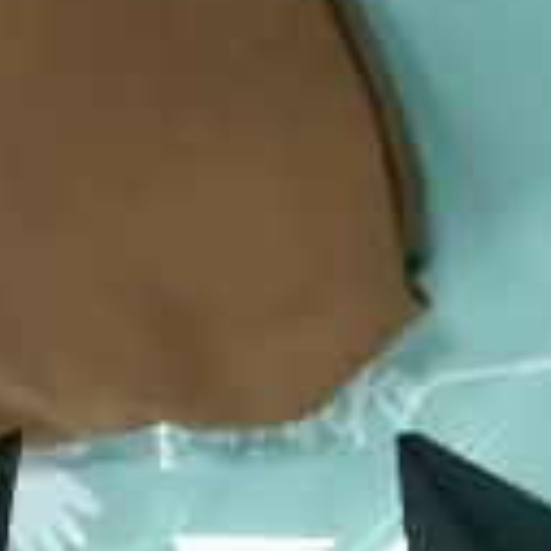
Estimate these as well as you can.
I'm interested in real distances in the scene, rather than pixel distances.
The point at column 492, row 127 and the point at column 379, row 180 sit about 29 millimetres from each other.
The camera sees the point at column 305, row 357 at a depth of 264 millimetres.
The vector from the point at column 431, row 418 to the point at column 132, row 357 has a length of 95 millimetres.
The point at column 379, row 180 has a depth from the camera of 233 millimetres.
In this image, the depth of the point at column 492, row 127 is roughly 217 millimetres.
